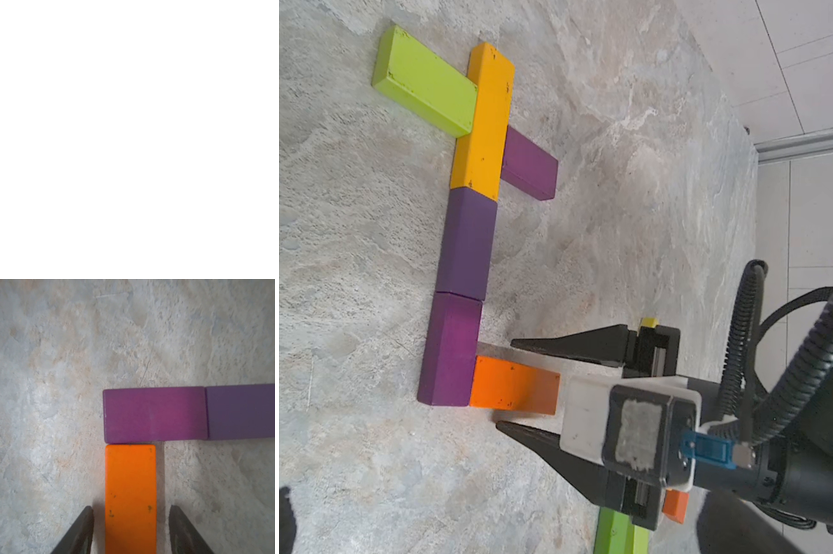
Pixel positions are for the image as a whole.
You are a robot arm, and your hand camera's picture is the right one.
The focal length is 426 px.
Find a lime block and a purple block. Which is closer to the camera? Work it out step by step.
Lime block: pixel (423, 80), depth ≈ 23.2 cm
Purple block: pixel (530, 165), depth ≈ 29.7 cm
Depths: 23.2 < 29.7
Closer to the camera: lime block
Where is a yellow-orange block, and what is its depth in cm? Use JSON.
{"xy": [484, 114], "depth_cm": 26.4}
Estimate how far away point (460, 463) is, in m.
0.260
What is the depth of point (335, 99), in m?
0.209
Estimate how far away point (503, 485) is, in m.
0.286
